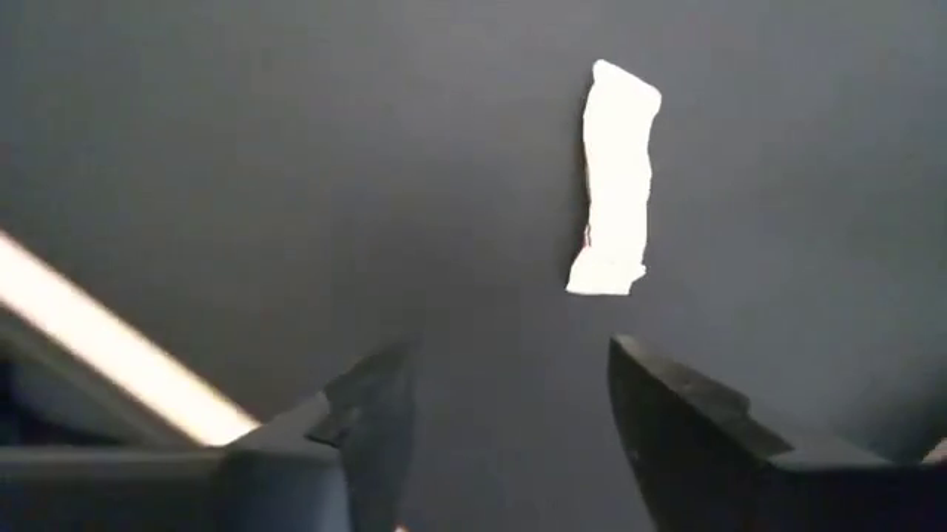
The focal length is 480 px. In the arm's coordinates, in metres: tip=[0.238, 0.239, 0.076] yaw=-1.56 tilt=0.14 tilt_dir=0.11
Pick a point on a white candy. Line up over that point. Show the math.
White candy: pixel (617, 175)
Going straight down, the gripper lands at: (507, 267)
Error right in the picture ≈ 0.040 m
Error up in the picture ≈ 0.037 m
Picture right, in the arm's axes = (cos(yaw), sin(yaw)) = (cos(-1.56), sin(-1.56)) = (0.011, -1.000)
Picture up, in the arm's axes = (-sin(yaw), cos(yaw)) = (1.000, 0.011)
Move = error right · picture right + error up · picture up = 0.040 · (0.011, -1.000) + 0.037 · (1.000, 0.011) = (0.037, -0.040) m
New position = tip + move = (0.238, 0.239) + (0.037, -0.040) = (0.275, 0.199) m
Distance to move = √(0.037² + (-0.040)²) = 0.054 m
Lined up before moving (within 0.02 m)? 0.054 ≥ 0.02, so no
